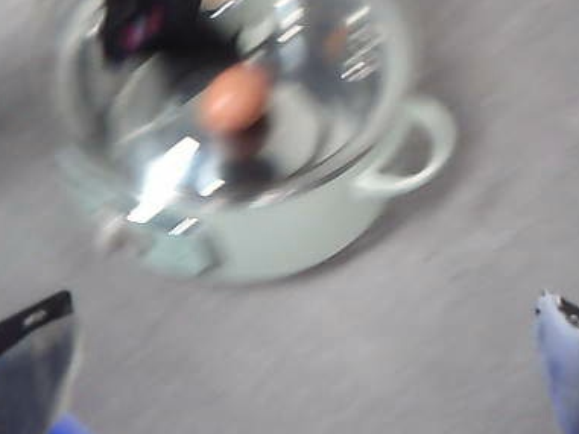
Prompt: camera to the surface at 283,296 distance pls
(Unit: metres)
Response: approx. 0.503m

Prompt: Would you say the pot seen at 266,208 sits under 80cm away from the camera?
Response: yes

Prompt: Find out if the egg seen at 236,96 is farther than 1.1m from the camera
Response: no

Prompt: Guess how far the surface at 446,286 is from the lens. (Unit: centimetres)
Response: approx. 50.2cm

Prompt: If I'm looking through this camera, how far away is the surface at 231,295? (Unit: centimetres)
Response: approx. 50.4cm

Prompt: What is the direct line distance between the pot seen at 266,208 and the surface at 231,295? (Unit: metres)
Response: approx. 0.132m

